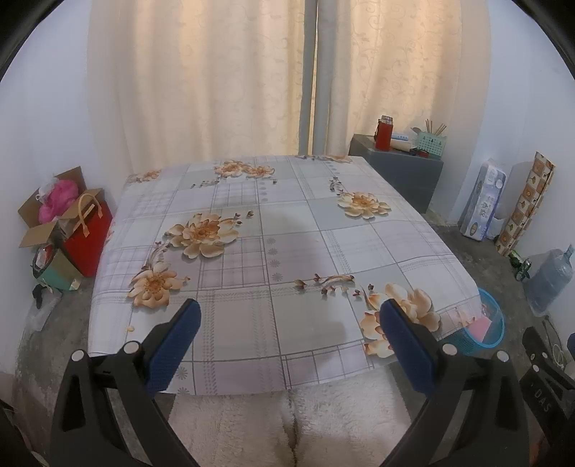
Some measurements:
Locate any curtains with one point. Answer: (201, 72)
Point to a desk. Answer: (287, 230)
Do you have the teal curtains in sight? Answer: No.
